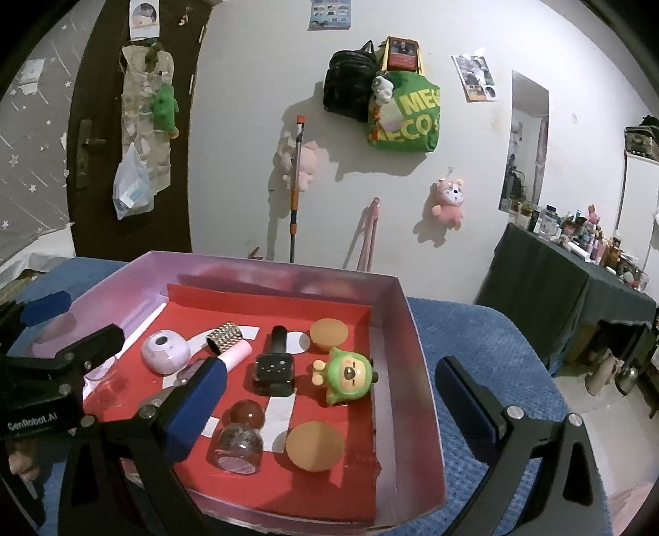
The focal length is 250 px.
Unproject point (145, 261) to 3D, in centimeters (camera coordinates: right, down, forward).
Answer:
(-23.8, -3.2, 26.1)

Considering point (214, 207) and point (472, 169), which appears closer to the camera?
point (472, 169)

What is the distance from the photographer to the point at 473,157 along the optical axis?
1014 mm

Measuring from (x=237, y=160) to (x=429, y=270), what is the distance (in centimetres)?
120.0

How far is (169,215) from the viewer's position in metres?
1.123

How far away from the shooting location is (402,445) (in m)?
0.142

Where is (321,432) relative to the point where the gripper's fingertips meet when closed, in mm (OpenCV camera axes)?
(-7, 61, 19)

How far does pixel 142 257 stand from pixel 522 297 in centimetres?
138.2

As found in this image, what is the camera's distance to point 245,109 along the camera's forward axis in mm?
1010

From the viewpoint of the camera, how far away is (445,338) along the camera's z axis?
0.927ft

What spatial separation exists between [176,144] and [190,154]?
0.135 meters

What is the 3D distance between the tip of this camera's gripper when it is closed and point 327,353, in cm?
11.5

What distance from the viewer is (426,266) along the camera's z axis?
1.321m

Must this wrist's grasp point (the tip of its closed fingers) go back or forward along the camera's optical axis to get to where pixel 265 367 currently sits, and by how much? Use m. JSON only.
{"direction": "forward", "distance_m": 0.068}

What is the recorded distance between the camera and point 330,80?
0.824 metres

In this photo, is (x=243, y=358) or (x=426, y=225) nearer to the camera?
(x=243, y=358)

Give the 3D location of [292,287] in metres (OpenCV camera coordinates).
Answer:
(-0.041, 0.002, 0.273)

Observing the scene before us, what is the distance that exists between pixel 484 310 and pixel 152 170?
4.273 ft

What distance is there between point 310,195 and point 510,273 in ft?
3.705

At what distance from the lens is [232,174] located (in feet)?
3.885

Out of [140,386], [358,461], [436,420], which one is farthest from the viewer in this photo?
[140,386]

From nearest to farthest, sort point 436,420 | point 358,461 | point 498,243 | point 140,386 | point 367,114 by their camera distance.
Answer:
point 436,420 < point 358,461 < point 140,386 < point 367,114 < point 498,243

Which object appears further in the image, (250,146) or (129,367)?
(250,146)

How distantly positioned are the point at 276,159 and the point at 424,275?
1.005 meters

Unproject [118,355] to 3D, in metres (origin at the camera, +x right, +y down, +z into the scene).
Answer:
(-0.226, 0.074, 0.192)

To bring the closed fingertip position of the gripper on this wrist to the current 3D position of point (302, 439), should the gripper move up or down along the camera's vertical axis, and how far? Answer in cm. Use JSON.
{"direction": "down", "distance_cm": 6.4}

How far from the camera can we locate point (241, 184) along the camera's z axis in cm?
120.7
